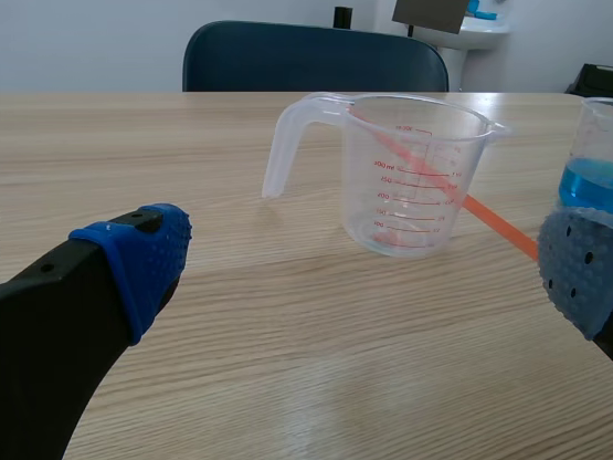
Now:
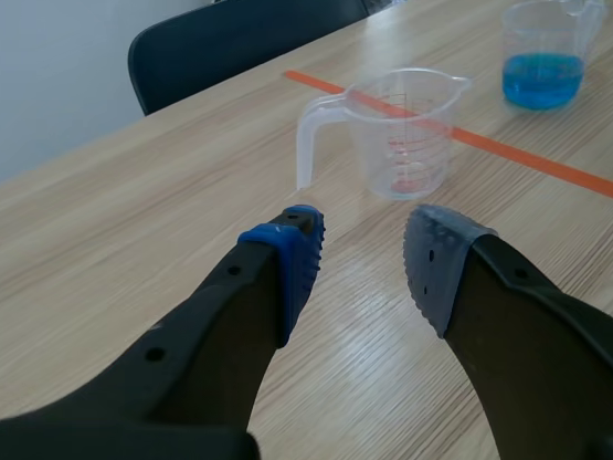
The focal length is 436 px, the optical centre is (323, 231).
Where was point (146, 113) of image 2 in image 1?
[183, 90]
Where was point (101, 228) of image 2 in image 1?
[44, 156]
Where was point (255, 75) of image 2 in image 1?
[305, 97]
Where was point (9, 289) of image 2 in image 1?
out of view
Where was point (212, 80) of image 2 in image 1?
[266, 90]
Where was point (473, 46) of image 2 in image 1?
[544, 147]
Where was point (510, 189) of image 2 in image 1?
[520, 293]
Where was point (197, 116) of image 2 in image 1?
[223, 107]
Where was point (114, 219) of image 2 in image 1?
[64, 154]
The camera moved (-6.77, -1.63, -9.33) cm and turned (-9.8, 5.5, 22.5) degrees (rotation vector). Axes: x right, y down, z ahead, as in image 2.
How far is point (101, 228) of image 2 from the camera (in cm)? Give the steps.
In image 1: (44, 156)
Lens distortion: small
Without the rotation = (44, 156) rotated by (9.8, -5.5, -22.5) degrees = (-50, 205)
Disparity in x = -50 − 101 = -151 px
Pixels from centre = -50 − 323 = -373 px
Depth = (focal length × move right − pixels from centre × move ahead) / disparity = (436 × (-6.77) − (-373) × (-9.33)) / (-151) = (-2951.72 − 3480.09) / (-151) = -6431.81 / (-151) = 42.6 cm
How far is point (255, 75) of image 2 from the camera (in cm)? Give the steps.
In image 1: (305, 97)
Lens distortion: small
Without the rotation = (305, 97) rotated by (9.8, -5.5, -22.5) degrees = (191, 37)
Disparity in x = 191 − 255 = -64 px
Pixels from centre = 191 − 323 = -132 px
Depth = (focal length × move right − pixels from centre × move ahead) / disparity = (436 × (-6.77) − (-132) × (-9.33)) / (-64) = (-2951.72 − 1231.56) / (-64) = -4183.28 / (-64) = 65.4 cm
